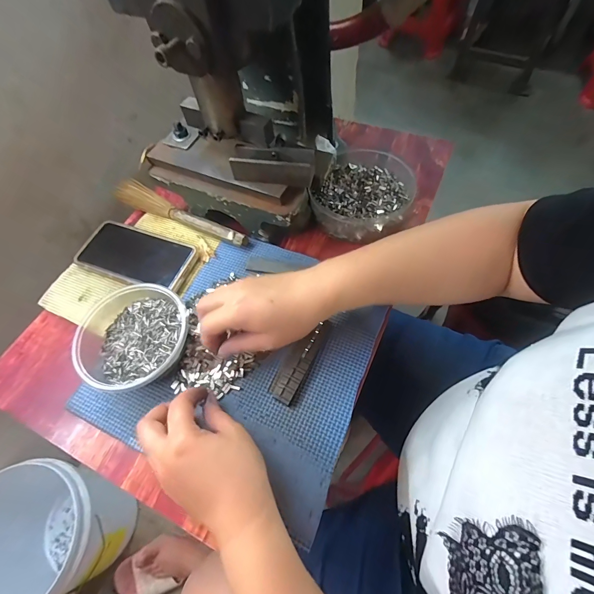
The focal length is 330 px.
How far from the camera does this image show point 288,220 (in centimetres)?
37.6

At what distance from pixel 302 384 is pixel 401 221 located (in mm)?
242

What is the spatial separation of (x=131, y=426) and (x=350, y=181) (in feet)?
1.328

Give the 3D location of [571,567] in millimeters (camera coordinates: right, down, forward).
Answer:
(136, 134, 163)

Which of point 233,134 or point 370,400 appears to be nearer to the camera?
point 233,134

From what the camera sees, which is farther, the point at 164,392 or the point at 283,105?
the point at 283,105

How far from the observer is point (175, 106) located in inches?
21.75

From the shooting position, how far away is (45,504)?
2.859ft

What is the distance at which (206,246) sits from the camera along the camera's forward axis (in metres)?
0.432

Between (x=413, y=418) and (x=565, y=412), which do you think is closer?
(x=565, y=412)

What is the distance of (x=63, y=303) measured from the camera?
415 mm

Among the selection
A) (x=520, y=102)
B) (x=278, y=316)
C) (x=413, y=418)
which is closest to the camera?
(x=278, y=316)

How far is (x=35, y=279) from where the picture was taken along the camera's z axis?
0.584 metres

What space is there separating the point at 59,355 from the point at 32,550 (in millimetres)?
774

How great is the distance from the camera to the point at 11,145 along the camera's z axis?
486 millimetres

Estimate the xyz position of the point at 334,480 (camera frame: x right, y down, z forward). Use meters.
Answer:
(0.111, 0.544, 0.981)

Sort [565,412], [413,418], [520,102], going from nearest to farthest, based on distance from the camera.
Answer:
1. [565,412]
2. [413,418]
3. [520,102]

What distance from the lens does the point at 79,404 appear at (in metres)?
0.348

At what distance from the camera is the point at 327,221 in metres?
0.430

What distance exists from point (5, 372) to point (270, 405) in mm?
321

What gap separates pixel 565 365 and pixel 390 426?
13.29 inches

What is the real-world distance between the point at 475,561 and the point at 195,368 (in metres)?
0.274

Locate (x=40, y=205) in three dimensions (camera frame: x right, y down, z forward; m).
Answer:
(-0.418, -0.149, 0.537)
